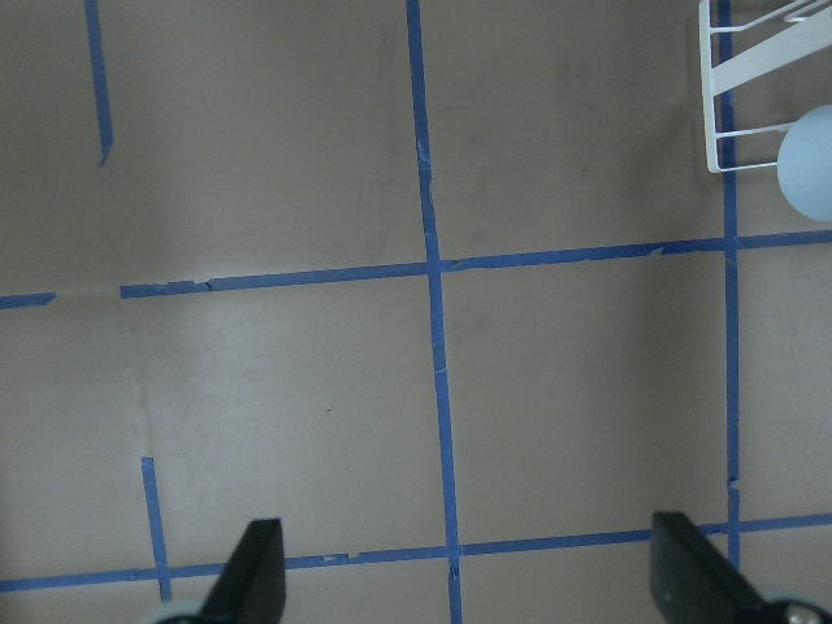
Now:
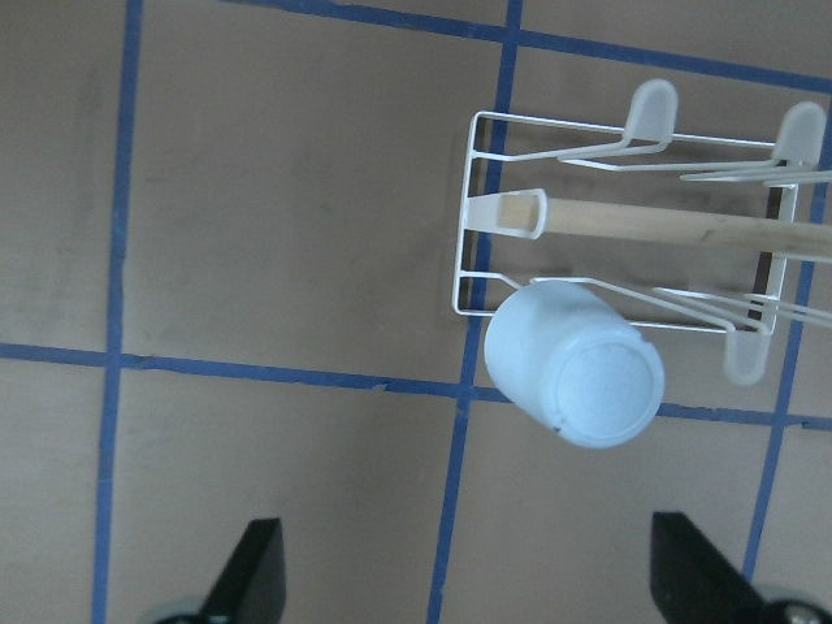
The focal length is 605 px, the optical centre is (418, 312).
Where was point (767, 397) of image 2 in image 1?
out of view
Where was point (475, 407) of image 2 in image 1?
[742, 256]
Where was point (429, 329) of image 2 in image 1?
[691, 193]
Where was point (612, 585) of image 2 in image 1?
out of view
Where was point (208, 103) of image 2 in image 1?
[480, 37]
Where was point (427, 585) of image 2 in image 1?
[723, 423]
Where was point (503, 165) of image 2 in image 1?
[733, 37]
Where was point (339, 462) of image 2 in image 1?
[631, 323]
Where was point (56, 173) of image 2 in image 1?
[369, 120]
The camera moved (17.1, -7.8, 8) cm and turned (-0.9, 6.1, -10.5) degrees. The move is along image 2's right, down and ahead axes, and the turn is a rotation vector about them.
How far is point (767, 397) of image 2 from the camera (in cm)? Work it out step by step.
In image 1: out of view, so can't triangulate
Depth ~ 44.7 cm
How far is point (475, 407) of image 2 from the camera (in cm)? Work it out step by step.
In image 1: (742, 256)
Lens distortion: small
With the camera's turn undone = (742, 256) rotated by (0.9, -6.1, 10.5) degrees = (669, 301)
Shift in x = 669 - 475 = 194 px
Pixels from centre = 669 - 418 = 251 px
Depth = (focal length * move right - pixels from centre * move ahead) / shift = (605 * 17.1 - 251 * 8) / 194 = (10345.5 - 2008) / 194 = 8337.5 / 194 = 43.0 cm
